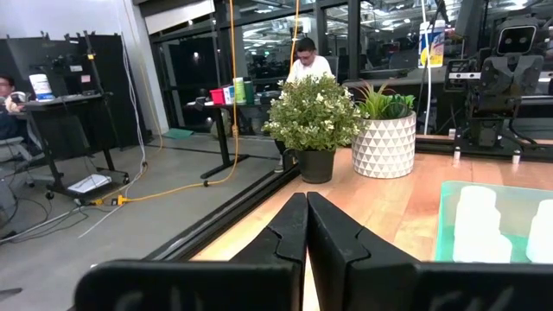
Looking through the camera, the plant at 314,112 is about 0.512 meters away.
Side to side, the width of the plant at 314,112 is about 0.175 meters.
The physical width of the white patterned pot comes out to 0.126 meters.
